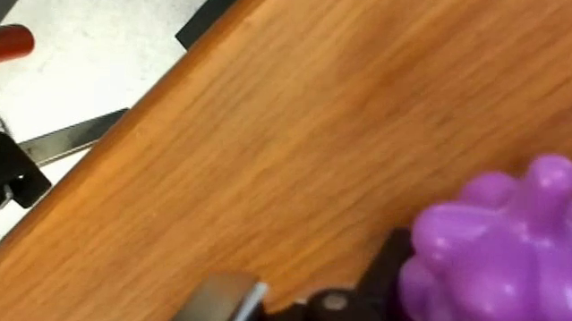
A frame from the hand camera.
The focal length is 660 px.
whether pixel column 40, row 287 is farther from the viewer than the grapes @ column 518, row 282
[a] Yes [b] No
a

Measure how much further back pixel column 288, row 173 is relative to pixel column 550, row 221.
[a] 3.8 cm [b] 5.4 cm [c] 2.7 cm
b

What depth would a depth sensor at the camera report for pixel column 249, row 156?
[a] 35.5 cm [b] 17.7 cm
b

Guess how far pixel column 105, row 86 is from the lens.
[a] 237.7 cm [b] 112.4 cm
b

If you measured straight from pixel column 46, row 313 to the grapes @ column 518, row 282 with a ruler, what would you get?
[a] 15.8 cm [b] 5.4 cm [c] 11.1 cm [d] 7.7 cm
a

